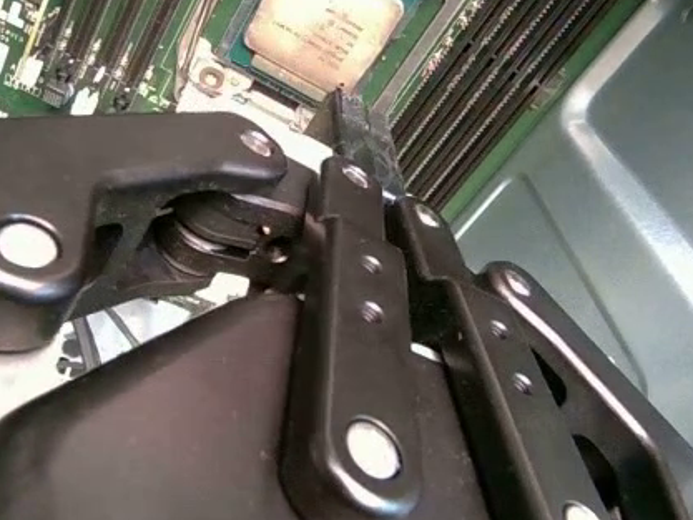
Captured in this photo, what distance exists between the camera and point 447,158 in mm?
259

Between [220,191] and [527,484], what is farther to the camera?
[220,191]

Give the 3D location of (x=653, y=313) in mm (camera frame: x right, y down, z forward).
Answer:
(81, 14, 179)

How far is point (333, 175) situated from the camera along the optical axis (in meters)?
0.123

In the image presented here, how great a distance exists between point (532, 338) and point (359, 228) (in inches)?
1.44

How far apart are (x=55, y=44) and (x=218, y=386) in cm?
18.5

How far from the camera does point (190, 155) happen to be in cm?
10.2

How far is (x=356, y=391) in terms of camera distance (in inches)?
2.88

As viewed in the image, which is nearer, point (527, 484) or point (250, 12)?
point (527, 484)

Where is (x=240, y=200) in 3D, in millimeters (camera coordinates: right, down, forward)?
(-18, -10, 110)

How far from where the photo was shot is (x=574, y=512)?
0.249 ft

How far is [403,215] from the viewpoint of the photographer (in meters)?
0.130

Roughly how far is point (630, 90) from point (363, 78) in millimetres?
91

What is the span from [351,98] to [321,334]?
0.101 m

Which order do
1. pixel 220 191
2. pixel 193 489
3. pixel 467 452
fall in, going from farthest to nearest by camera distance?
pixel 220 191 > pixel 467 452 > pixel 193 489

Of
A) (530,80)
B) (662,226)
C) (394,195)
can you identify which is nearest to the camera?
(394,195)

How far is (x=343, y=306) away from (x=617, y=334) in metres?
0.126

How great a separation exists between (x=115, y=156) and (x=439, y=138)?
18.0 centimetres

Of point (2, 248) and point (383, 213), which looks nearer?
point (2, 248)

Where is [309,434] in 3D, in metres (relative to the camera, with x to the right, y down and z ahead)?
(-0.004, 0.017, 0.066)

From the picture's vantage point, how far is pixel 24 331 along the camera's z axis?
0.227ft

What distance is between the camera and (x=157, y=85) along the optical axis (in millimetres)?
233

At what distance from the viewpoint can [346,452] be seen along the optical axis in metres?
0.065
